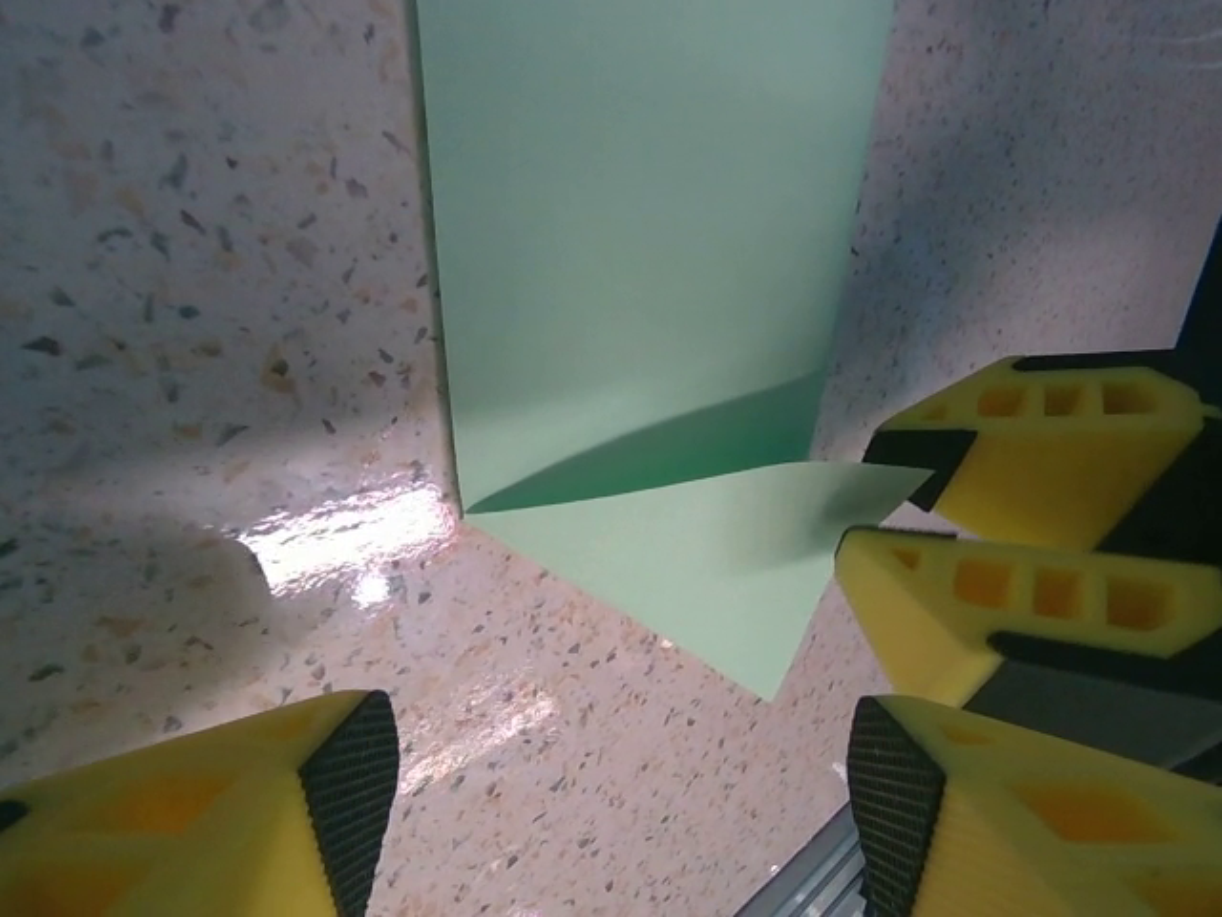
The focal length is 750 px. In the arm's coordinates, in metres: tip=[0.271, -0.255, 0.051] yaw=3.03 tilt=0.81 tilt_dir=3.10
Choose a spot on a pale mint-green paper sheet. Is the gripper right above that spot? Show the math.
Pale mint-green paper sheet: at (646, 161)
Where the gripper would land: (441, 599)
Error right in the image: about 0.045 m
Error up in the image: about 0.063 m
Image right, in the arm's axes = (cos(yaw), sin(yaw)) = (cos(3.03), sin(3.03)) = (-0.994, 0.111)
Image up, in the arm's axes = (-sin(yaw), cos(yaw)) = (-0.111, -0.994)
Move = error right * image right + error up * image up = 0.045 * (-0.994, 0.111) + 0.063 * (-0.111, -0.994) = (-0.052, -0.058) m
Goal = tip + move = (0.271, -0.255) + (-0.052, -0.058) = (0.219, -0.313) m
Distance to move = sqrt((-0.052)^2 + (-0.058)^2) = 0.078 m
Lined up (within 0.02 m)? 0.078 >= 0.02, so no
